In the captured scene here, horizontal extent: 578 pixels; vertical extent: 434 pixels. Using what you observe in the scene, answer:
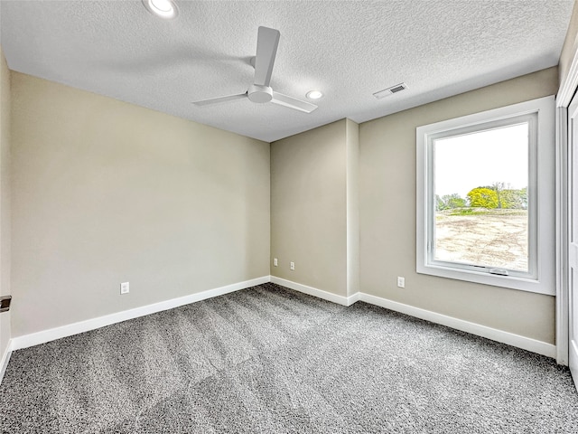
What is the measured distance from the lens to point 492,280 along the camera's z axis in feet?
7.63

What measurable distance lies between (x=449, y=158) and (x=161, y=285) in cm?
363

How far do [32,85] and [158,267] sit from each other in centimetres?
207

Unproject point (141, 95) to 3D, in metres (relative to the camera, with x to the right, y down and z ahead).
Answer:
(-1.53, -1.26, 2.56)

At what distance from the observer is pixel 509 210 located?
230cm

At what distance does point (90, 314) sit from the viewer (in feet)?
8.22

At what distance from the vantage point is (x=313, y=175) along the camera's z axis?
11.7 ft

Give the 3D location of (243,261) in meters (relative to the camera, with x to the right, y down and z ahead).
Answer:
(-0.72, 0.70, 3.89)

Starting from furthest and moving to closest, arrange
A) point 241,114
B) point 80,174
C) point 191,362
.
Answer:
point 241,114, point 80,174, point 191,362

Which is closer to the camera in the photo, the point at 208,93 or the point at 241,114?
the point at 208,93

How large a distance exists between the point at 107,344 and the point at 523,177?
4.04 m

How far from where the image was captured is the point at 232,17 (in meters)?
1.55

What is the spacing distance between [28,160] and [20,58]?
81cm

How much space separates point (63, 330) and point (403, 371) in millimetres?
3054

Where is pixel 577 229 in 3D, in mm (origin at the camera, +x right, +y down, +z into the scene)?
(2019, 85, 1728)

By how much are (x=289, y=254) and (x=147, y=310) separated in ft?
6.66

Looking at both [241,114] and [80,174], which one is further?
[241,114]

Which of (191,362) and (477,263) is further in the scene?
(477,263)

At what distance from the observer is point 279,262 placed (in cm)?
412

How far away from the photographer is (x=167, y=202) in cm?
305

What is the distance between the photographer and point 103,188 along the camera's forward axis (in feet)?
8.46

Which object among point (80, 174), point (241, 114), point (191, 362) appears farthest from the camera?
point (241, 114)

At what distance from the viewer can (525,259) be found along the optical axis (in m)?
2.22
